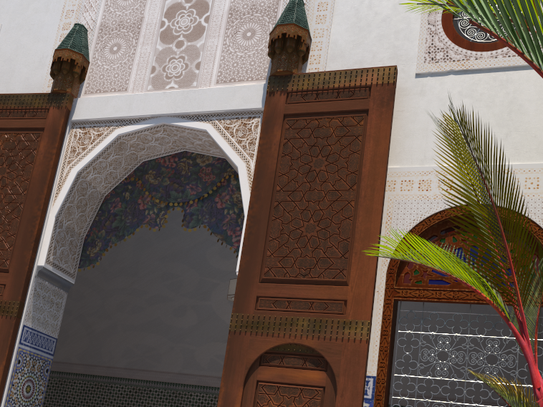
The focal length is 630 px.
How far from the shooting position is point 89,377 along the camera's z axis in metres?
5.28

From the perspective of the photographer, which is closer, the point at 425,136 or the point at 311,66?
the point at 425,136

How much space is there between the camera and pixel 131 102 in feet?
10.8

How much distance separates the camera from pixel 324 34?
3116 millimetres

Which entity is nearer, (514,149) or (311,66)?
(514,149)

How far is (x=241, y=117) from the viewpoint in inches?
120

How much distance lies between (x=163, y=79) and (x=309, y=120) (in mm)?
868

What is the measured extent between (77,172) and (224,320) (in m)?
2.31

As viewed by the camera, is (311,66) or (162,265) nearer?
(311,66)

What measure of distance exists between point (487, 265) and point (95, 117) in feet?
7.36

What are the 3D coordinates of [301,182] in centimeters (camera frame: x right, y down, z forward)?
(13, -9, 274)

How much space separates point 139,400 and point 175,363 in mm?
443

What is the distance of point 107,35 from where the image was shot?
3549 millimetres

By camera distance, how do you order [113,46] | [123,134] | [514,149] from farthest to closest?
[113,46], [123,134], [514,149]

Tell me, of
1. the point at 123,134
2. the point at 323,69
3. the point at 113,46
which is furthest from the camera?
the point at 113,46

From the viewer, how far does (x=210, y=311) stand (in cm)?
522

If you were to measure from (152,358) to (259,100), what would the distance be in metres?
2.94

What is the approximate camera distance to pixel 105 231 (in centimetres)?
336

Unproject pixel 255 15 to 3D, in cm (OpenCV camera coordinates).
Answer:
(-8, -90, 329)

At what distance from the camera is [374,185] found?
262cm

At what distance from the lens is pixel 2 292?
2.94 meters

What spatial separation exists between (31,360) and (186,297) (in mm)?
2442

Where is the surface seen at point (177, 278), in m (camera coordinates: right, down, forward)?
(-0.83, 0.65, 5.46)
